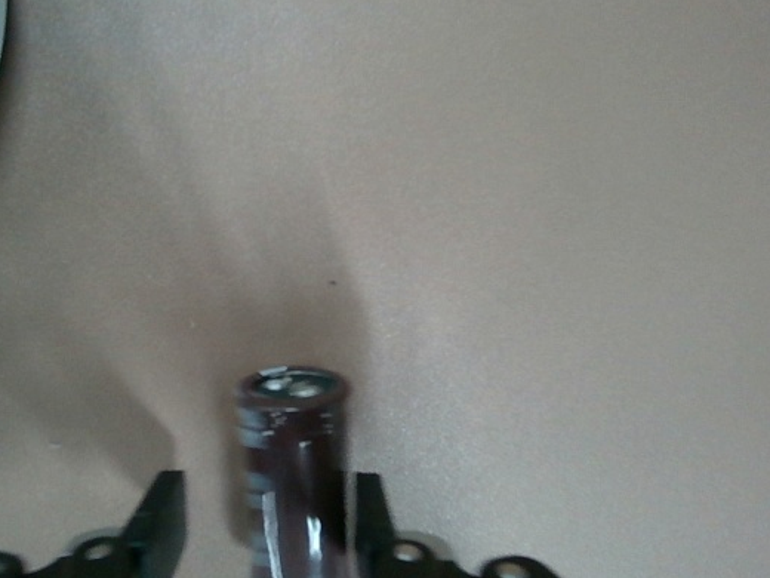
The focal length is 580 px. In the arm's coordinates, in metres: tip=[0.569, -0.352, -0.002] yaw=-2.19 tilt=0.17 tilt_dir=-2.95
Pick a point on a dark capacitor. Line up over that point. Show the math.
Dark capacitor: at (295, 492)
Going straight down, the gripper lands at: (267, 522)
Offset right in the picture ~ 0.006 m
Offset up in the picture ~ 0.024 m
Picture right, in the arm's axes = (cos(yaw), sin(yaw)) = (cos(-2.19), sin(-2.19)) = (-0.580, -0.814)
Picture up, in the arm's axes = (-sin(yaw), cos(yaw)) = (0.814, -0.580)
Move = offset right * picture right + offset up * picture up = 0.006 * (-0.580, -0.814) + 0.024 * (0.814, -0.580) = (0.016, -0.019) m
New position = tip + move = (0.569, -0.352) + (0.016, -0.019) = (0.585, -0.371) m
Distance to move = sqrt(0.016**2 + (-0.019)**2) = 0.025 m
Already lined up (within 0.02 m)? 0.025 >= 0.02, so no
